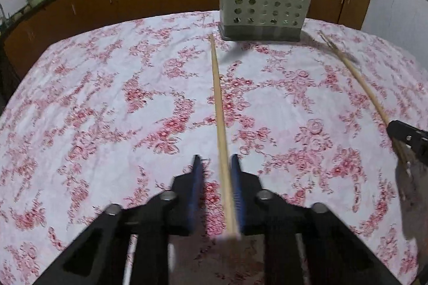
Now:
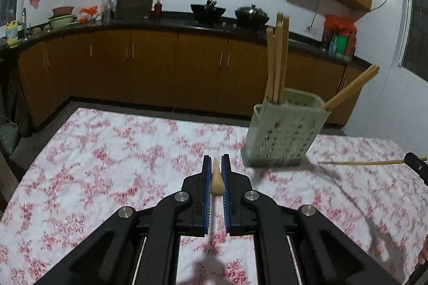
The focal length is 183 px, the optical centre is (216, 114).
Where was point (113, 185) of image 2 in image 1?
[64, 90]
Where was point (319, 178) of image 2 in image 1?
[330, 56]
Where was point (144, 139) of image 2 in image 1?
[105, 41]
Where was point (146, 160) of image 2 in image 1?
[101, 57]
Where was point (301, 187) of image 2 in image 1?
[305, 62]
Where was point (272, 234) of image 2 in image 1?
on the gripper
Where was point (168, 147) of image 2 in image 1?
[128, 39]
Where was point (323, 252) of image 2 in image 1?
on the gripper
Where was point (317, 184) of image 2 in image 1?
[328, 61]
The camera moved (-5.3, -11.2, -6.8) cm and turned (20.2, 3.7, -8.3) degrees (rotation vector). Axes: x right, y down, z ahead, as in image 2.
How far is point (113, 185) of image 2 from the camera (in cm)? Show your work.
Match in image 1: (64, 90)
Lens distortion: too large to triangulate
Depth ≈ 24.1 cm
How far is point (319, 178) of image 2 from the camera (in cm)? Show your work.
Match in image 1: (330, 56)
Lens distortion: too large to triangulate
Depth ≈ 32.3 cm
